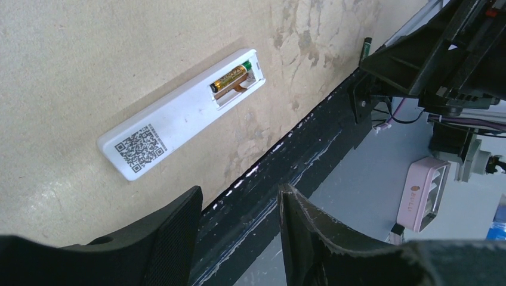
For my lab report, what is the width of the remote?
It's about 37 mm across.
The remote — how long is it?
Looks like 147 mm.
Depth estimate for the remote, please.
Depth: 192 mm.
